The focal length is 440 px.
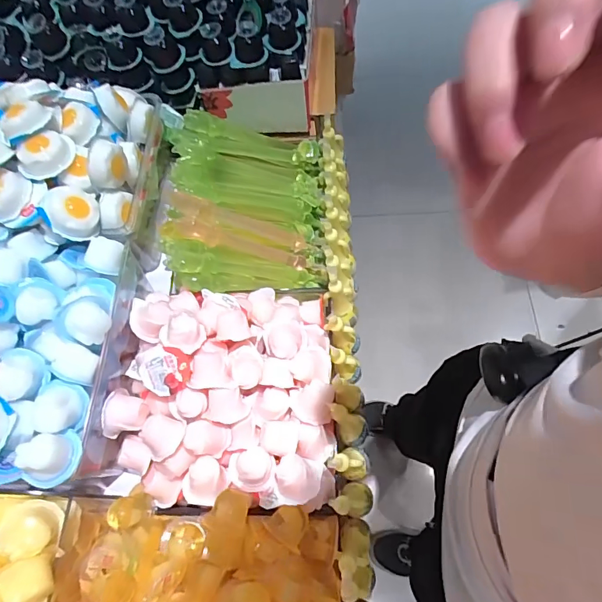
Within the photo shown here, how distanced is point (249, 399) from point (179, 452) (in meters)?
0.107

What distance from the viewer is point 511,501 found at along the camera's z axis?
0.371 metres

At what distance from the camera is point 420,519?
1362mm

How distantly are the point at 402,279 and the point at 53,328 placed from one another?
4.407 feet

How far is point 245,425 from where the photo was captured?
1.800ft

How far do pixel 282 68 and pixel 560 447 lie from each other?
66.1 centimetres

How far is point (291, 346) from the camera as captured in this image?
22.64 inches

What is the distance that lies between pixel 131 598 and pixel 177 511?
99 mm

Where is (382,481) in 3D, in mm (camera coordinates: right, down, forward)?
(269, 594, 1437)

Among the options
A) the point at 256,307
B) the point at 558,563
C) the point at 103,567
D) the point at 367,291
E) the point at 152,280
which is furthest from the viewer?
the point at 367,291

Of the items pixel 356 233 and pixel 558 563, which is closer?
pixel 558 563

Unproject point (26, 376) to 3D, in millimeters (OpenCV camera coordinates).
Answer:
(-292, 81, 465)

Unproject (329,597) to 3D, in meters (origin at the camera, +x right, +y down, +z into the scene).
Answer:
(0.031, 0.327, 0.481)

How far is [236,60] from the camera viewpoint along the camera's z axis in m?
0.692

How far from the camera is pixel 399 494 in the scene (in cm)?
140.8

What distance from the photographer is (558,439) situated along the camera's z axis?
0.327 metres

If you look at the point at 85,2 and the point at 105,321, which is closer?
the point at 105,321

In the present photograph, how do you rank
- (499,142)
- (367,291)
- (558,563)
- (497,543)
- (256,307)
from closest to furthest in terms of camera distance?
(499,142)
(558,563)
(497,543)
(256,307)
(367,291)

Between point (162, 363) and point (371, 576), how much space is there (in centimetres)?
36.2

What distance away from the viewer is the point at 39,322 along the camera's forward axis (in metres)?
0.491

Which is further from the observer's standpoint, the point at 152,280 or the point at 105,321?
the point at 152,280

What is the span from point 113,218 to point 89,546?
402 mm

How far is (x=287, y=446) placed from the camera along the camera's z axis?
540 mm
